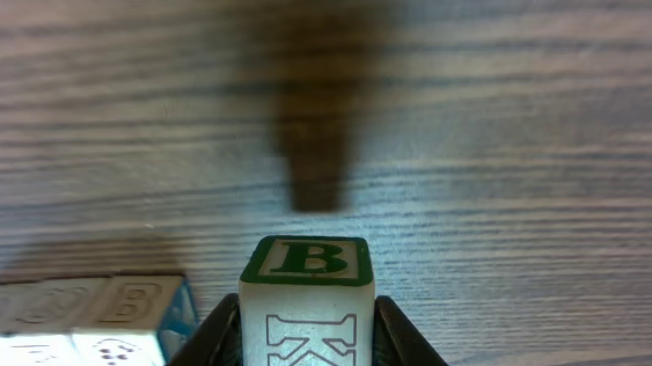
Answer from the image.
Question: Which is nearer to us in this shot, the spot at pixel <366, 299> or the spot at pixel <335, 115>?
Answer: the spot at pixel <366, 299>

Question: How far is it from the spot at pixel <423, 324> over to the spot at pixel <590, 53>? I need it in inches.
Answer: 4.4 inches

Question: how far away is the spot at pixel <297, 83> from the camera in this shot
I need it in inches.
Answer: 4.4 inches

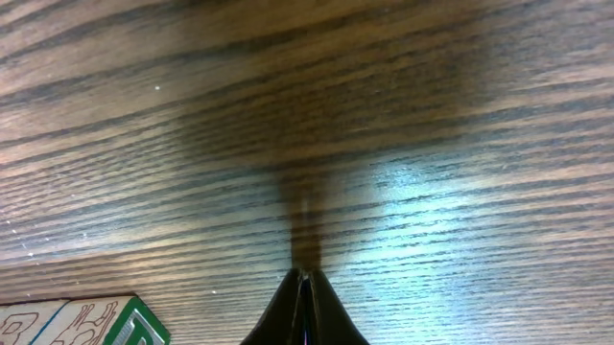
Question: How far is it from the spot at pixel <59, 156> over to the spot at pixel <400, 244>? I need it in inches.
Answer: 3.8 inches

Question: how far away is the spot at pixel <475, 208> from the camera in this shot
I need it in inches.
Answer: 3.1 inches

